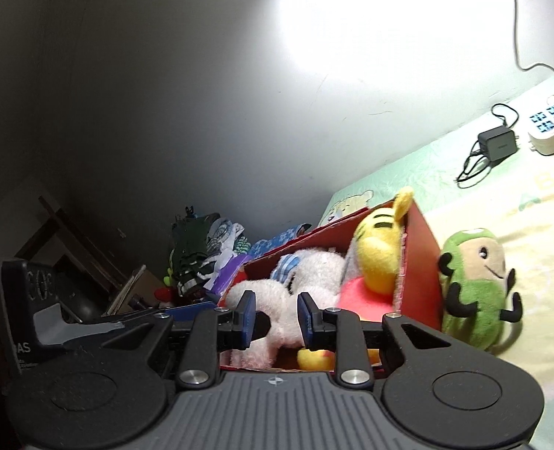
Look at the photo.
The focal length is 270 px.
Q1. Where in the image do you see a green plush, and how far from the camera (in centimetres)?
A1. (475, 285), 18.4 cm

